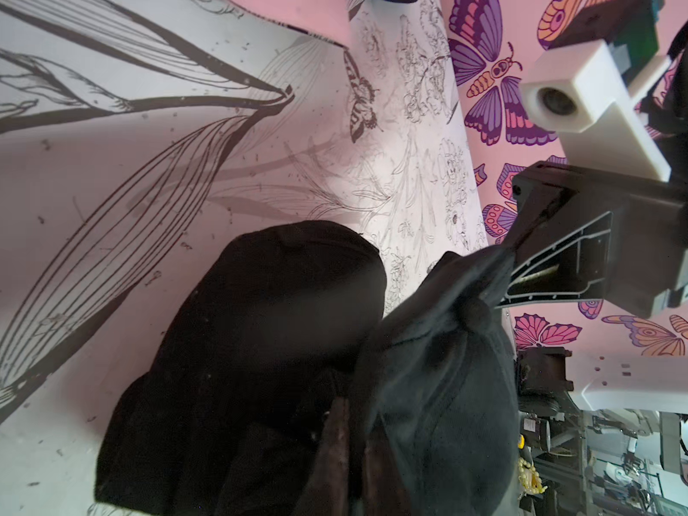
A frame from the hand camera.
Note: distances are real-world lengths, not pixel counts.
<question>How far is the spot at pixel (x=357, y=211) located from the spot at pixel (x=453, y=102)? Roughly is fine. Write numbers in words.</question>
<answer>thirty-eight centimetres</answer>
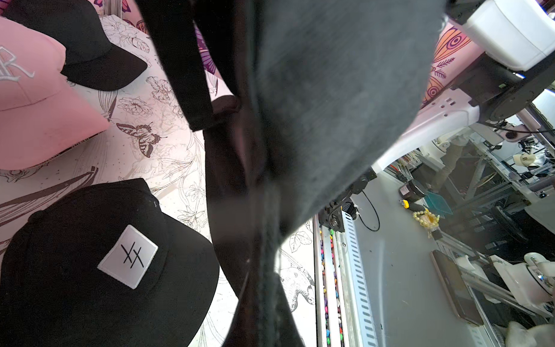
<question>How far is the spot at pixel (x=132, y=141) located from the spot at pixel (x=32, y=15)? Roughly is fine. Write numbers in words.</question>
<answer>twenty-five centimetres</answer>
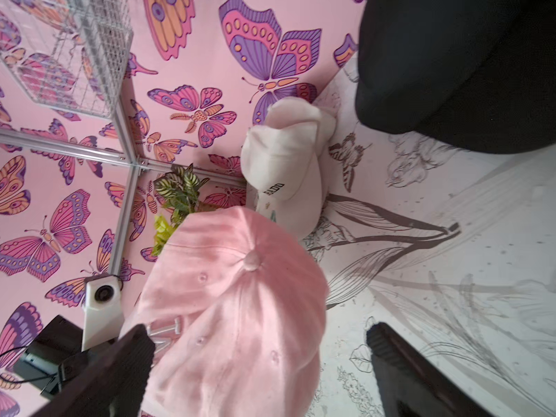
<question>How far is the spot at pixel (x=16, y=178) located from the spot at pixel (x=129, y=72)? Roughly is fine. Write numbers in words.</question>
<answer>fifty-four centimetres</answer>
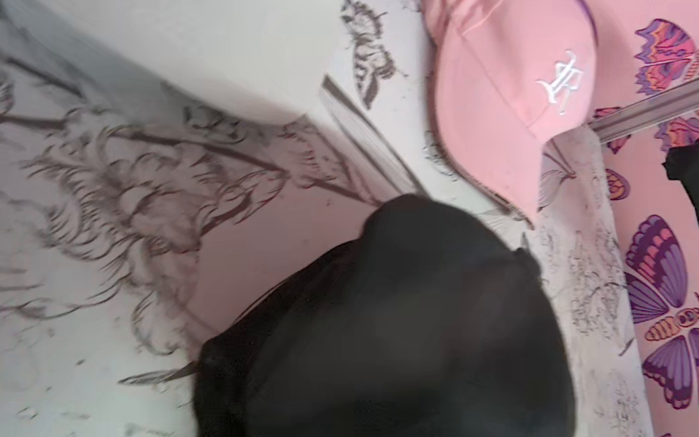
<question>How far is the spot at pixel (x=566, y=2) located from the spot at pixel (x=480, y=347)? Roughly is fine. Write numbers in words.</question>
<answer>thirty-two centimetres</answer>
